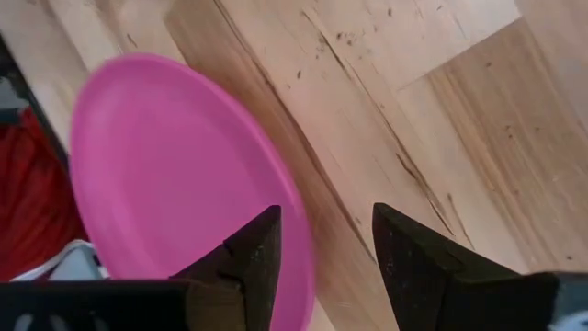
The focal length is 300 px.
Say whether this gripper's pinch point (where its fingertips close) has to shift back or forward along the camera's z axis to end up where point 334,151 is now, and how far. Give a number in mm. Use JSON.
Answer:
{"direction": "forward", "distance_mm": 25}

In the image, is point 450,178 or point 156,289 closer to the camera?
point 156,289

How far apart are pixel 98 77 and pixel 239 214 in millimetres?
123

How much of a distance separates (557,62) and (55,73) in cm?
31.5

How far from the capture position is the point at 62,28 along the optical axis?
0.215m

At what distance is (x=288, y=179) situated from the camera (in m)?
0.139

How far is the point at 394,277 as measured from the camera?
0.084 m

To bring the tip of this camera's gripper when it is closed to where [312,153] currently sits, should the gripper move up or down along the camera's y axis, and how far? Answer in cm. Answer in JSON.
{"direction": "up", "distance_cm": 2.4}

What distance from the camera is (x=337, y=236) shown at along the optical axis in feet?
0.478

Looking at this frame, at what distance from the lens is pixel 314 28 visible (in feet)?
0.405

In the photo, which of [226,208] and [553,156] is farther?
[226,208]

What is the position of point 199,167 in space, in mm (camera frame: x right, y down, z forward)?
(-59, 1, 177)

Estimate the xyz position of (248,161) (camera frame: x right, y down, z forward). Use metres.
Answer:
(-0.027, -0.002, 0.156)

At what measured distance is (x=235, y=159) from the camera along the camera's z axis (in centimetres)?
16.1

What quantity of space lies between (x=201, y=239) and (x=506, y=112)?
17.6 centimetres

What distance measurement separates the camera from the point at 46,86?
25.1 centimetres

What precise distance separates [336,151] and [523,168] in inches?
2.71

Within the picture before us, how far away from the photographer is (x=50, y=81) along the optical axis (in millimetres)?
246

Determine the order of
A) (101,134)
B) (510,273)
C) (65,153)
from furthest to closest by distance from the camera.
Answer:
(65,153) > (101,134) > (510,273)

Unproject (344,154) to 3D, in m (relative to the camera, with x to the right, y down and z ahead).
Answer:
(0.020, -0.005, 0.133)

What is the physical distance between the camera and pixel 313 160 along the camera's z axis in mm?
141

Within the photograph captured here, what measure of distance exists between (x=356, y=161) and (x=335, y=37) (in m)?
0.052

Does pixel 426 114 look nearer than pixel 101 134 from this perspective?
Yes

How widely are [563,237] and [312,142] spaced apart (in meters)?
0.098

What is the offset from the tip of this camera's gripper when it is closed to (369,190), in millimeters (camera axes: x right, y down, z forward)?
(20, -7, 22)

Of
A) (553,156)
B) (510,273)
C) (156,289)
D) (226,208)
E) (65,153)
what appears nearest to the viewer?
(156,289)

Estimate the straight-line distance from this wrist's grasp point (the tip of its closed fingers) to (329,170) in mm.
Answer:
34
